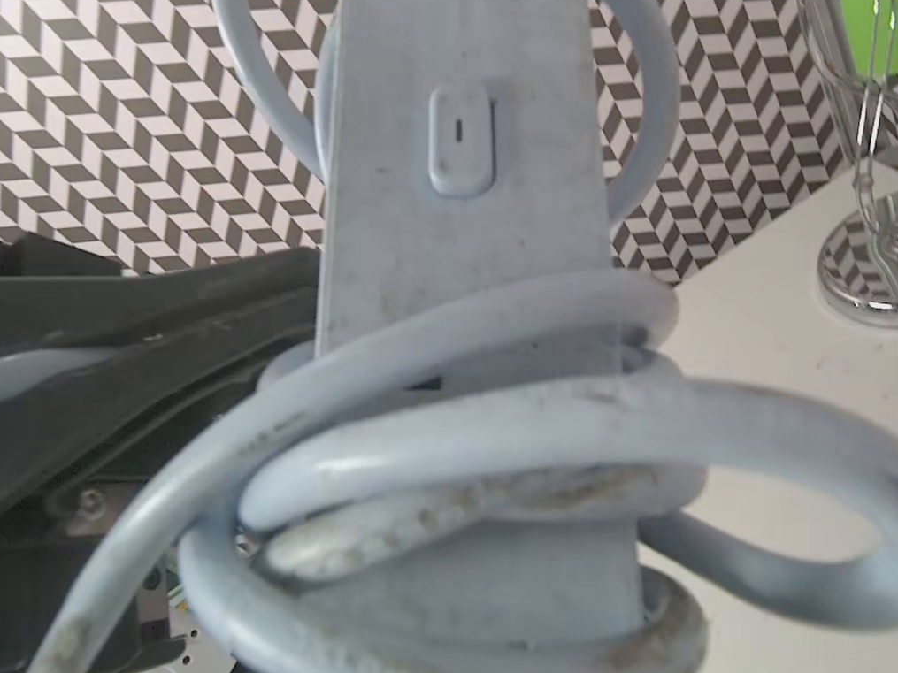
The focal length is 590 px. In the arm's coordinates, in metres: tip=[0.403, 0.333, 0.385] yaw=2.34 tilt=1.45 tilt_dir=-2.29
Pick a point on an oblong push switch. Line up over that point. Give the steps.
Oblong push switch: at (460, 137)
Spot straight below the gripper: (451, 652)
Error right in the picture ≈ 0.037 m
Error up in the picture ≈ 0.034 m
Picture right, in the arm's axes = (cos(yaw), sin(yaw)) = (cos(2.34), sin(2.34)) = (-0.696, 0.718)
Picture up, in the arm's axes = (-sin(yaw), cos(yaw)) = (-0.718, -0.696)
Move = error right · picture right + error up · picture up = 0.037 · (-0.696, 0.718) + 0.034 · (-0.718, -0.696) = (-0.050, 0.003) m
Target = tip + move = (0.403, 0.333) + (-0.050, 0.003) = (0.353, 0.336) m
Length of the move = √((-0.050)² + 0.003²) = 0.050 m
Lined up to begin with (within 0.02 m)? 0.050 ≥ 0.02, so no
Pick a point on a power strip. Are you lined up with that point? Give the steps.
Power strip: at (457, 221)
Spot straight below the gripper: (451, 652)
Error right in the picture ≈ 0.032 m
Error up in the picture ≈ 0.025 m
Picture right, in the arm's axes = (cos(yaw), sin(yaw)) = (cos(2.34), sin(2.34)) = (-0.696, 0.718)
Picture up, in the arm's axes = (-sin(yaw), cos(yaw)) = (-0.718, -0.696)
Move = error right · picture right + error up · picture up = 0.032 · (-0.696, 0.718) + 0.025 · (-0.718, -0.696) = (-0.040, 0.006) m
Target = tip + move = (0.403, 0.333) + (-0.040, 0.006) = (0.363, 0.339) m
Length of the move = √((-0.040)² + 0.006²) = 0.040 m
Lined up (within 0.02 m)? 0.040 ≥ 0.02, so no
